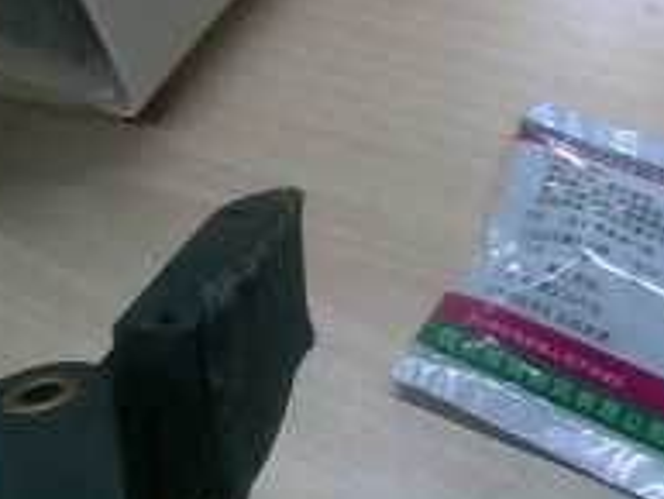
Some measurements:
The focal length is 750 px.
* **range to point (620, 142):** 6.9 in.
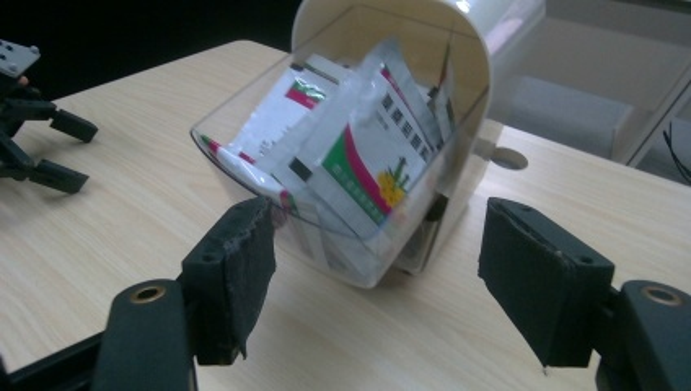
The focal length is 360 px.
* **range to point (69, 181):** 13.2 in.
